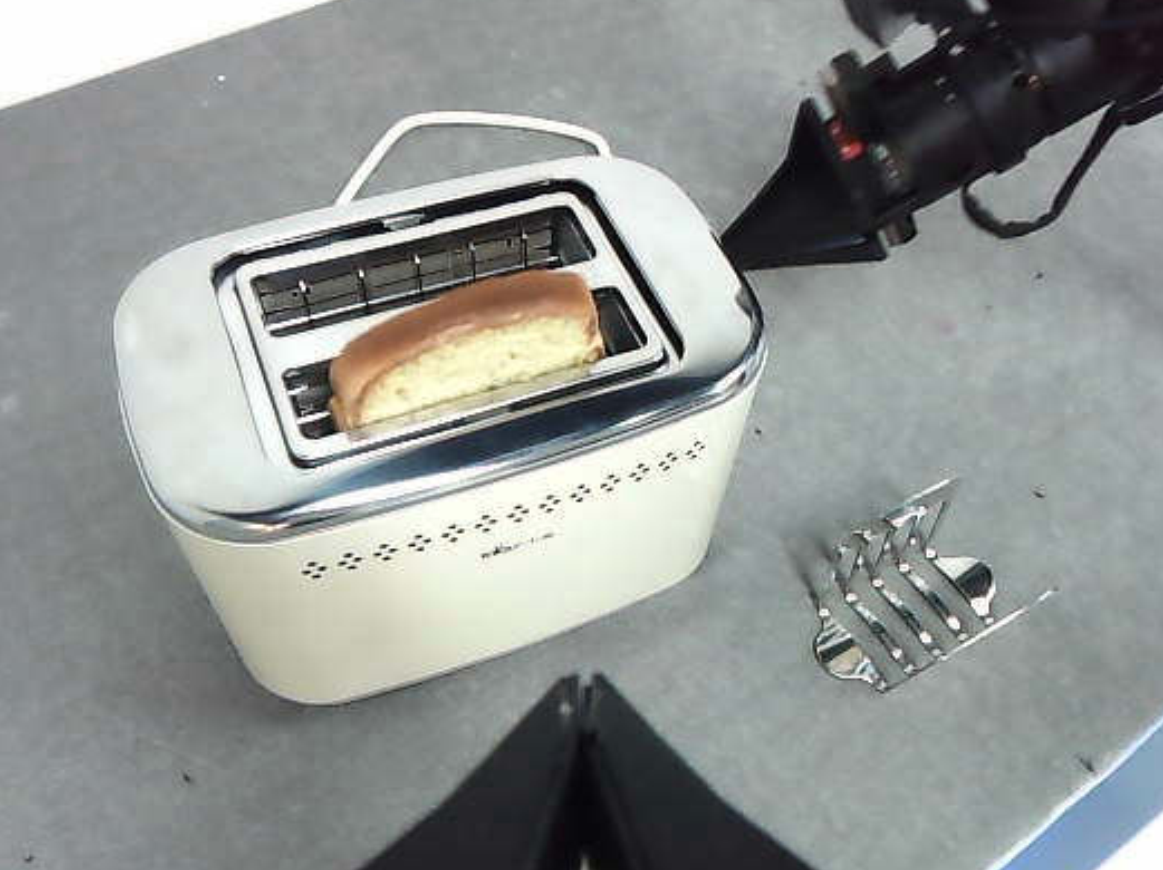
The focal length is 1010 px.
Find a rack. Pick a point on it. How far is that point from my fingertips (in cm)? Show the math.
Where the fingertips would meet: pixel (589, 746), depth ≈ 12.3 cm
Rack: pixel (900, 603), depth ≈ 54.5 cm
Ahead = object depth - fingertip depth = 54.5 - 12.3 = 42.2 cm
Right of the fingertips ≈ 17.1 cm
Down from the fingertips ≈ 2.4 cm
Distance = sqrt(ahead^2 + right^2 + down^2) = sqrt(42.2^2 + 17.1^2 + 2.4^2) = 45.6 cm
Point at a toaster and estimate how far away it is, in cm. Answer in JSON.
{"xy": [478, 547], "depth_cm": 39.9}
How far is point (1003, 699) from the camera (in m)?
0.519
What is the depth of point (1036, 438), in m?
0.613
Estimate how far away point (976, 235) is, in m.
0.704
